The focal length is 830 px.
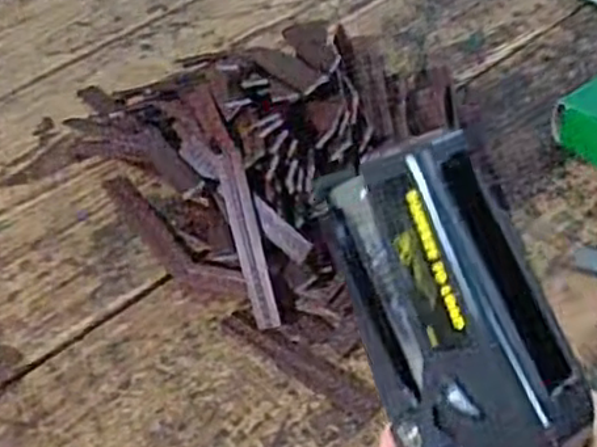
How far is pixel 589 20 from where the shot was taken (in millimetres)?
588

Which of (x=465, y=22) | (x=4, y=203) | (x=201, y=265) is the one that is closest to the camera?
(x=201, y=265)

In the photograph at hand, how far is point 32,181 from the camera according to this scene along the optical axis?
50.8 centimetres

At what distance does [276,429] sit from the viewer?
1.253 feet

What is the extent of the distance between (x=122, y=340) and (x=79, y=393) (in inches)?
1.41

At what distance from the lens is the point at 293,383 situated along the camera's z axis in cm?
39.7

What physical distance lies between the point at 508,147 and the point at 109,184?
9.45 inches

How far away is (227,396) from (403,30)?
312 millimetres

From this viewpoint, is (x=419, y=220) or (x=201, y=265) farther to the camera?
(x=201, y=265)

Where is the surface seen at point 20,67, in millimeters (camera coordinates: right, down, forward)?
(-202, -113, 598)

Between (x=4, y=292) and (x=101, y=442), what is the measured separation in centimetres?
11.4

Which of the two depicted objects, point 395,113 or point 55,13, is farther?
point 55,13

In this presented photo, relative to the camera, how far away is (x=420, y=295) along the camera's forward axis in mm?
227

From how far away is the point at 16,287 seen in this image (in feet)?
1.477

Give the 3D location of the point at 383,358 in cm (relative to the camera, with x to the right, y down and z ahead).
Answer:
(2.6, 4.1, 25.3)

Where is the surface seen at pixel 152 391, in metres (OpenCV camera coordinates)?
(-0.071, 0.082, 0.402)

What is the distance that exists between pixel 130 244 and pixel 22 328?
7.5 cm

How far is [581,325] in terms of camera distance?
0.412 metres

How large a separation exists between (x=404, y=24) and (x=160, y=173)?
0.221 meters

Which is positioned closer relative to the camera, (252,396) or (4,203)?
(252,396)

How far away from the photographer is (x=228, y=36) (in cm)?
60.4

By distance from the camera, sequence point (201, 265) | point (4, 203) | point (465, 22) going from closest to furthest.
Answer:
point (201, 265) < point (4, 203) < point (465, 22)

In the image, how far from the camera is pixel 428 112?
0.428m
